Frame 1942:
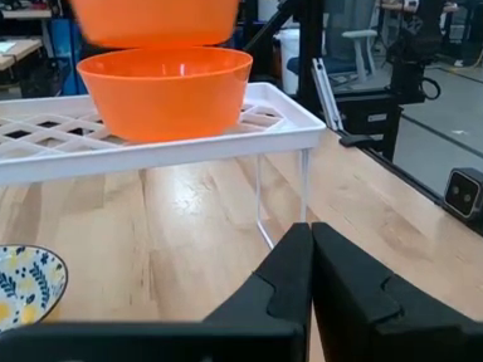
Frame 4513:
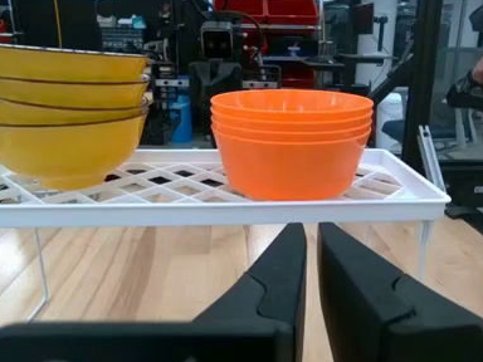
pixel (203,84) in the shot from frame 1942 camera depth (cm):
24.6
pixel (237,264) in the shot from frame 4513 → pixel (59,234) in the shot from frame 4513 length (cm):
25.7
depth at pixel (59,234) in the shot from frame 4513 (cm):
57.2
